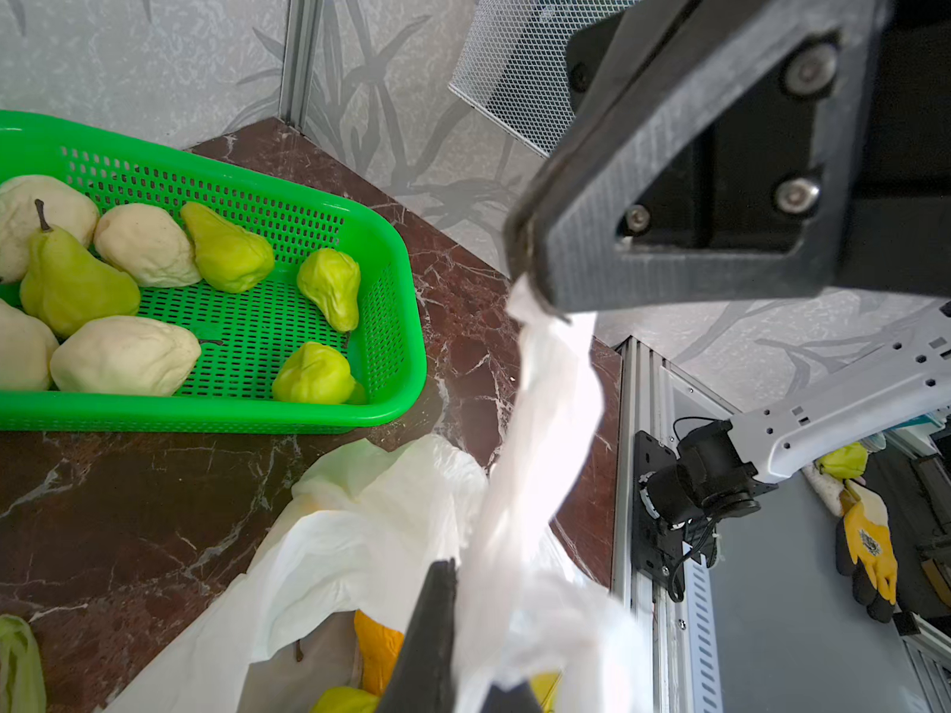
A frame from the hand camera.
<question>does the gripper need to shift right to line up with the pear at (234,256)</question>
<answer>No.</answer>
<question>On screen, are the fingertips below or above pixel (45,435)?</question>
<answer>Below.</answer>
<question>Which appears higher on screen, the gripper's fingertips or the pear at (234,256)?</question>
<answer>The pear at (234,256).</answer>
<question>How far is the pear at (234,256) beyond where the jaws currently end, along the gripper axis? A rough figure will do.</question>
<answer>0.32 m.</answer>
